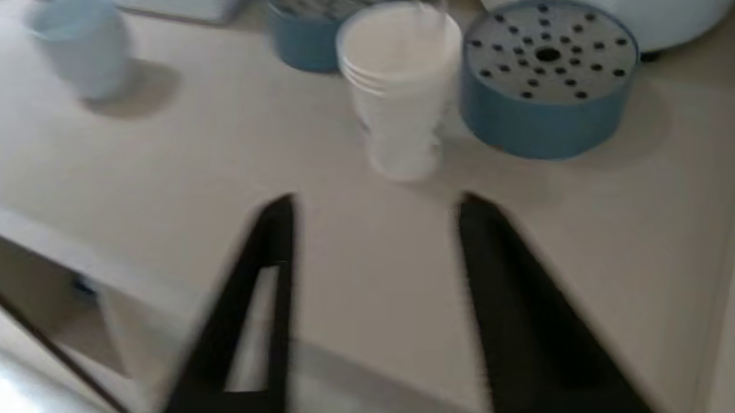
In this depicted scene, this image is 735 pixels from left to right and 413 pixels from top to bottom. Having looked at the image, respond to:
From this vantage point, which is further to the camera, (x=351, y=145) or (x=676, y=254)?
(x=351, y=145)

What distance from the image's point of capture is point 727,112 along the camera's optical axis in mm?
447

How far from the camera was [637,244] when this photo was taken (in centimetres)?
38.4

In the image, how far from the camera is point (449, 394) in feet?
1.079

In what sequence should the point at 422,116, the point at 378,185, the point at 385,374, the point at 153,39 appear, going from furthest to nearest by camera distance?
1. the point at 153,39
2. the point at 378,185
3. the point at 422,116
4. the point at 385,374

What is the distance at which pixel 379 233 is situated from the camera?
40.7cm

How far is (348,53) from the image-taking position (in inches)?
15.17

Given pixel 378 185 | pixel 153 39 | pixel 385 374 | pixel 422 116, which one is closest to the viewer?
pixel 385 374

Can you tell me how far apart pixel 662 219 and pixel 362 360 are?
214 mm

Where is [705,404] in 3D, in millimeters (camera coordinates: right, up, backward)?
(163, -96, -291)

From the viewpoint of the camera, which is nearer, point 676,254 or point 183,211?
point 676,254

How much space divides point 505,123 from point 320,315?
0.606 ft

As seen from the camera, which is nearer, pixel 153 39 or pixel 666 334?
pixel 666 334

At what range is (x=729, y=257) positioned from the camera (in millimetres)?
351

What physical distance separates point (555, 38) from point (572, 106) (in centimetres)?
7.3

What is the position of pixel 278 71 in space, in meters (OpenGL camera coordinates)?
(-0.081, 0.120, -0.532)

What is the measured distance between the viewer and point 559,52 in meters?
0.439

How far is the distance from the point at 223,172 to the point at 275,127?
0.195 ft

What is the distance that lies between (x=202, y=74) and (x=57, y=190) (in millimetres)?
166

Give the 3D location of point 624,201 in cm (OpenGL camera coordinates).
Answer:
(17.0, 0.3, -40.6)

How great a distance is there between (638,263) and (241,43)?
0.395 m

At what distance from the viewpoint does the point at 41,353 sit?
1.018 meters

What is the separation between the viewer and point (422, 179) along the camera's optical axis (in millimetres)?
435
